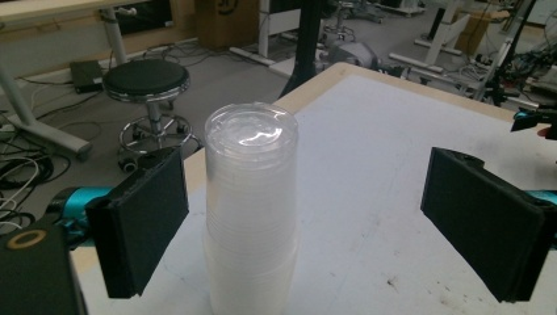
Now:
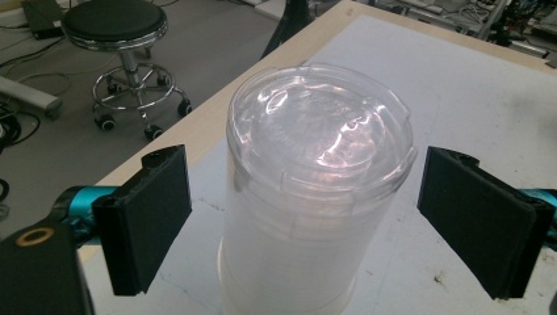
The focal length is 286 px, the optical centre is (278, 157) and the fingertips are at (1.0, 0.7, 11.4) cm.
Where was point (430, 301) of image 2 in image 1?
[381, 298]
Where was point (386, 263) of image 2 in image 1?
[348, 267]
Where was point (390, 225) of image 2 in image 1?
[355, 239]
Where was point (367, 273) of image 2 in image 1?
[330, 274]
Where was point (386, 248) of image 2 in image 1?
[349, 256]
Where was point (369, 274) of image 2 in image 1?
[332, 276]
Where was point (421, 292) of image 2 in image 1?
[374, 291]
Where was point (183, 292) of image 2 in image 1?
[180, 279]
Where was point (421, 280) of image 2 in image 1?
[375, 282]
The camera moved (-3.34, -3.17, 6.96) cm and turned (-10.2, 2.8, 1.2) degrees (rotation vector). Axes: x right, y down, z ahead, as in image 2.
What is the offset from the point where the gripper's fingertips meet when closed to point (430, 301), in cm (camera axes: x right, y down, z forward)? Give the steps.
Same point in image 1: (381, 298)
Lens distortion: small
With the camera's turn undone = (381, 298) rotated by (10.2, -2.8, -1.2) degrees = (361, 236)
Parallax in x = 361 - 430 = -69 px
Pixels from centre = 361 - 278 = 83 px
Depth = (focal length * move right - pixels from centre * move ahead) / parallax = (286 * (-3.34) - 83 * 6.96) / (-69) = (-955.24 - 577.68) / (-69) = -1532.92 / (-69) = 22.2 cm
Right of the camera ≈ 11.9 cm
Down from the camera ≈ 11.3 cm
From the fingertips = (right, down, depth) - fingertips = (11.9, 11.3, 22.2) - (1.0, 0.7, 11.4) = (10.9, 10.6, 10.8) cm
Would closing now pinch that exact spot? no
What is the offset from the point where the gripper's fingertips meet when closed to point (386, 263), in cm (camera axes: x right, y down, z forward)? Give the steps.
Same point in image 1: (348, 267)
Lens distortion: small
With the camera's turn undone = (348, 267) rotated by (10.2, -2.8, -1.2) degrees = (332, 210)
Parallax in x = 332 - 386 = -54 px
Pixels from centre = 332 - 278 = 54 px
Depth = (focal length * move right - pixels from centre * move ahead) / parallax = (286 * (-3.34) - 54 * 6.96) / (-54) = (-955.24 - 375.84) / (-54) = -1331.08 / (-54) = 24.6 cm
Right of the camera = (x - centre x) * depth / focal length = (386 - 278) * 24.6 / 286 = 9.3 cm
Down from the camera = (y - centre y) * depth / focal length = (263 - 157) * 24.6 / 286 = 9.1 cm
From the fingertips = (right, down, depth) - fingertips = (9.3, 9.1, 24.6) - (1.0, 0.7, 11.4) = (8.3, 8.4, 13.2) cm
Would closing now pinch that exact spot? no
